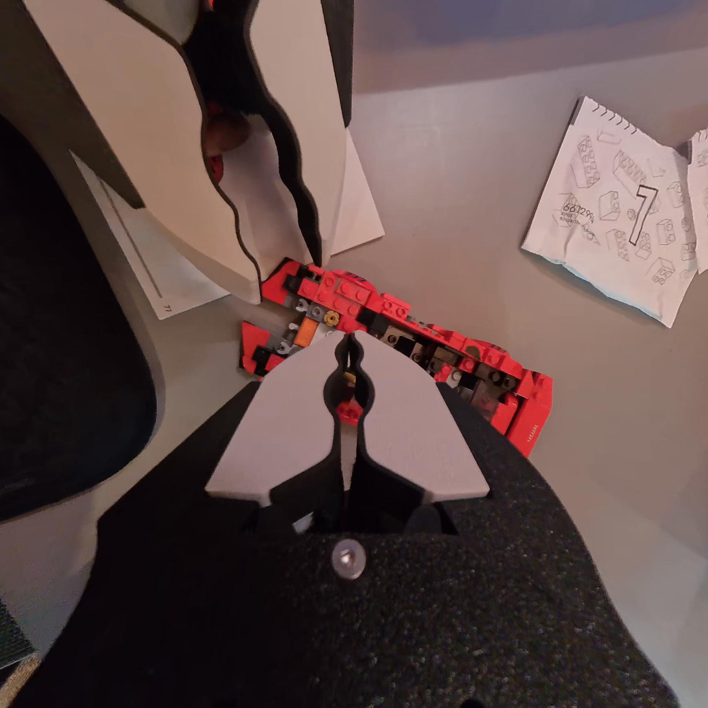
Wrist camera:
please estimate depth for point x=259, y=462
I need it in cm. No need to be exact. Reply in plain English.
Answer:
Along the camera's viewing axis, point x=259, y=462 is 7 cm out.
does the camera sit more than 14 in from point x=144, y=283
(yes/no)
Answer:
No.
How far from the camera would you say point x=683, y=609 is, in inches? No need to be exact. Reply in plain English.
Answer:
Point x=683, y=609 is at a depth of 10 in.
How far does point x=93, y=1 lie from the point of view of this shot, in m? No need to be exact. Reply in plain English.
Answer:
The camera is separated from point x=93, y=1 by 0.06 m.
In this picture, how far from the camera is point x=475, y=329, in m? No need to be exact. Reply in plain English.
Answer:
From the viewpoint of this photo, point x=475, y=329 is 0.19 m away.
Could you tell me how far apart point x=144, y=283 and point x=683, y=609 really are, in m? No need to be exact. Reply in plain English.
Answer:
The straight-line distance between point x=144, y=283 and point x=683, y=609 is 0.49 m.
